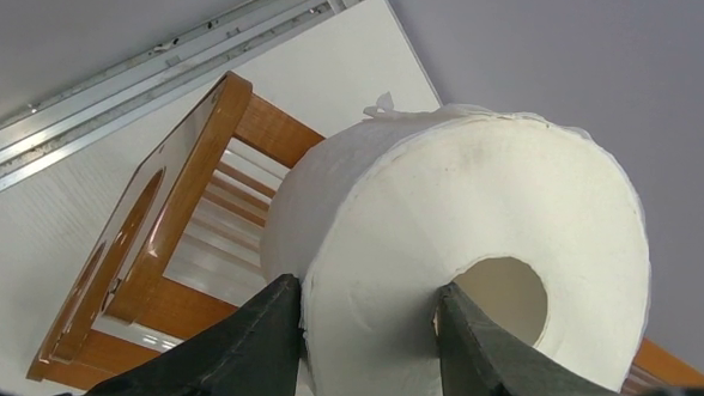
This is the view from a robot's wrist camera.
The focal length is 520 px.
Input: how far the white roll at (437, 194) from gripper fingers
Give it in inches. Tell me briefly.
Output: Distance from the fingertips to the white roll: 1.4 in.
